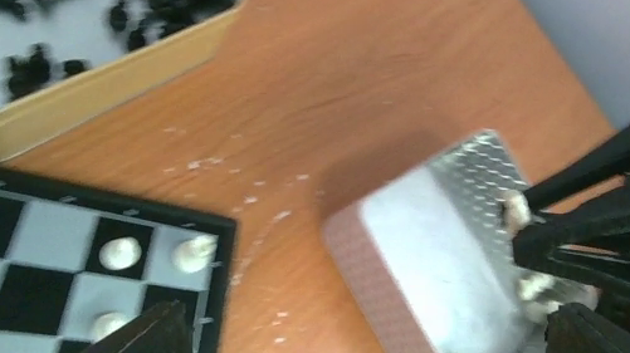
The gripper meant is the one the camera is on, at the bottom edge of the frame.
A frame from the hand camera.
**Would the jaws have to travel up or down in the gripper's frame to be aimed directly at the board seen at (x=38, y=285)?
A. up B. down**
B.

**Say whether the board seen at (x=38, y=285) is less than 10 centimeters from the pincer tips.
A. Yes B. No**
B.

